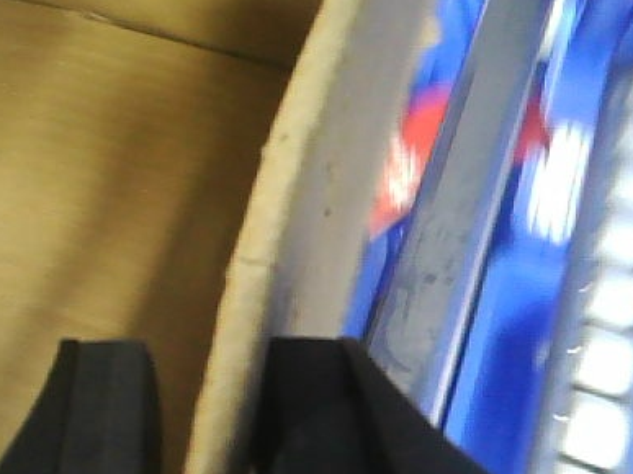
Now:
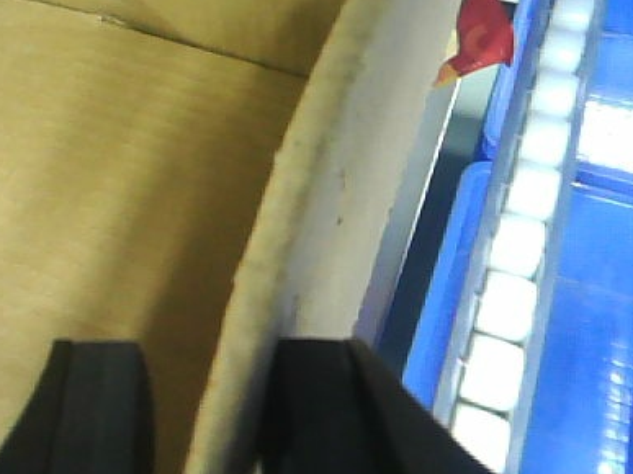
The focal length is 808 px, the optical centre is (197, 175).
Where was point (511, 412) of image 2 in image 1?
[623, 396]
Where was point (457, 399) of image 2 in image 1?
[566, 384]
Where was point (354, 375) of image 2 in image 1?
on the gripper
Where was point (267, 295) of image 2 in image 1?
moved
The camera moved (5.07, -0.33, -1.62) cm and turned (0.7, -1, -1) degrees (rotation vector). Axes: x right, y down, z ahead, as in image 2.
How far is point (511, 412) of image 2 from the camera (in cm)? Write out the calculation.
Match in image 1: (623, 396)
Lens distortion: small
Without the rotation = (623, 396) rotated by (-0.7, 1, 1) degrees = (639, 416)
Shift in x = 639 - 511 = 128 px
Pixels from centre = 639 - 197 = 442 px
Depth = (focal length * move right - pixels from centre * move ahead) / shift = (808 * 5.07 - 442 * (-1.62)) / 128 = (4096.56 - (-716.04)) / 128 = 4812.6 / 128 = 37.6 cm
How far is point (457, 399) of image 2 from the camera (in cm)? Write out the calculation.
Match in image 1: (566, 384)
Lens distortion: small
Without the rotation = (566, 384) rotated by (-0.7, 1, 1) degrees = (581, 403)
Shift in x = 581 - 457 = 124 px
Pixels from centre = 581 - 197 = 384 px
Depth = (focal length * move right - pixels from centre * move ahead) / shift = (808 * 5.07 - 384 * (-1.62)) / 124 = (4096.56 - (-622.08)) / 124 = 4718.64 / 124 = 38.1 cm
